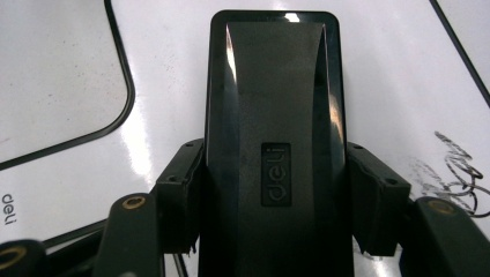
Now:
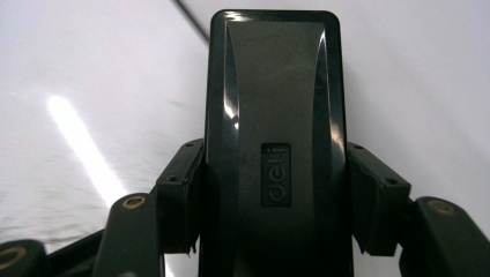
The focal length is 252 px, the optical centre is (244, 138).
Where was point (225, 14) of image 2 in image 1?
moved
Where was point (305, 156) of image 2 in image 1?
moved
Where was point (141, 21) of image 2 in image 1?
[398, 43]
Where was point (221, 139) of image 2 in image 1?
moved
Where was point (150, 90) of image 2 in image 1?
[398, 113]
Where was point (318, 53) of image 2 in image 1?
moved
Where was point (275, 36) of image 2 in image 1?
moved
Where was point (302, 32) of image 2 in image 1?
moved
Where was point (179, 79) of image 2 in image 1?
[427, 111]
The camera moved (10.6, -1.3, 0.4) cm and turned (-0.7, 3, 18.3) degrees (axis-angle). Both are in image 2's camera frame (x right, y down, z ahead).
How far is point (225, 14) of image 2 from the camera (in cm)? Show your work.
Match in image 1: it moved, so can't triangulate
Depth ≈ 8.3 cm
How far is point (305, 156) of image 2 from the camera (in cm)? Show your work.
Match in image 1: it moved, so can't triangulate
Depth ≈ 7.5 cm
